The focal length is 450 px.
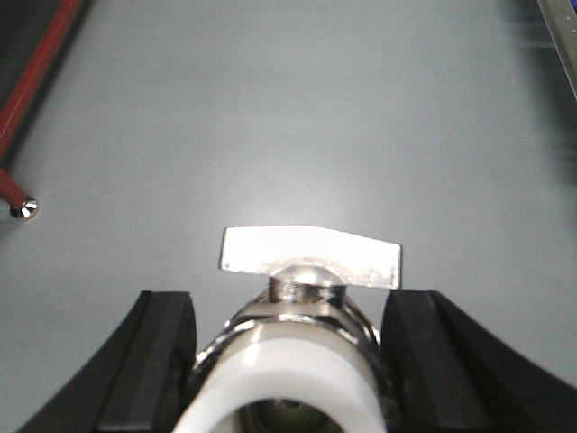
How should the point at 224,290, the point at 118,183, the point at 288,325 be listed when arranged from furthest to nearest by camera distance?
1. the point at 118,183
2. the point at 224,290
3. the point at 288,325

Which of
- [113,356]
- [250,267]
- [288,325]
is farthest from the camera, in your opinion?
[250,267]

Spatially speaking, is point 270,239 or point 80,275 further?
point 80,275

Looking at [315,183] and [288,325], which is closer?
[288,325]

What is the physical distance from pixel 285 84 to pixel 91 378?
164.6 cm

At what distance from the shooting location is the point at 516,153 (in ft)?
4.24

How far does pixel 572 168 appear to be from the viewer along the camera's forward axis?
1268 millimetres

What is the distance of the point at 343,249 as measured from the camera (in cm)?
24.4

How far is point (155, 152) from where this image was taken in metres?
1.48

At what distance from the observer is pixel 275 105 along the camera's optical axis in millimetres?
1607

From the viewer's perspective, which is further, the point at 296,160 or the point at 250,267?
the point at 296,160

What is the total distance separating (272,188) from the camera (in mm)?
1407

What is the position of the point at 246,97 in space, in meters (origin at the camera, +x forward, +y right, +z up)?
(1.626, -0.151, 0.379)

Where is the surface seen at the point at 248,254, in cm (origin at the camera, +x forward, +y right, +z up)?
(24.6, -2.2, -2.9)

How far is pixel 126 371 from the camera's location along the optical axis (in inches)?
3.94

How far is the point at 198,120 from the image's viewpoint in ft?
5.12

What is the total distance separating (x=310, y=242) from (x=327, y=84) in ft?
4.95

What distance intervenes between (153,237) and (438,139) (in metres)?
0.98

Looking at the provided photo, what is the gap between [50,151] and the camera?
1.47 m

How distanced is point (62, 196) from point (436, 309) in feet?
4.76

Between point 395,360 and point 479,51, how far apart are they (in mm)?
1530

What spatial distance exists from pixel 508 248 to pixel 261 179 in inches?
28.79

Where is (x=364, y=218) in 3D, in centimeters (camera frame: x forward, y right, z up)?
(135.7, 23.3, -5.2)
